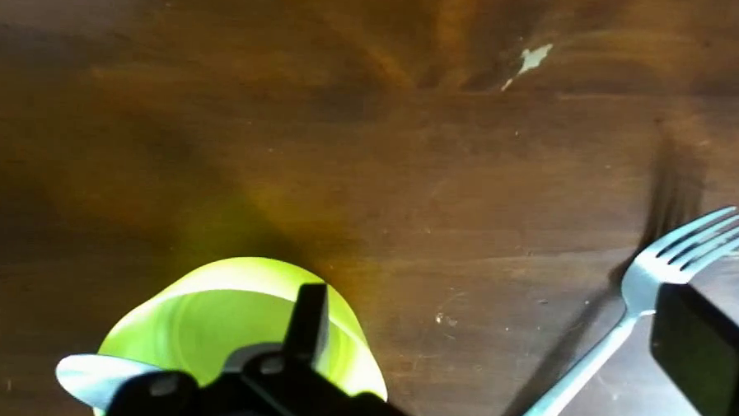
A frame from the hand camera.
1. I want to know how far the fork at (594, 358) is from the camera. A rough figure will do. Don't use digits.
Twenty-eight centimetres.
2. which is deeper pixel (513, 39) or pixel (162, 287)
Pixel (162, 287).
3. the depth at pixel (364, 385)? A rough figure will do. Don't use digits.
Twenty-four centimetres.
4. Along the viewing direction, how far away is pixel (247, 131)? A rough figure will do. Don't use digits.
Twenty-five centimetres.
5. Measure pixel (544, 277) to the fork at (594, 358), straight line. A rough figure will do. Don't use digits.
Five centimetres.
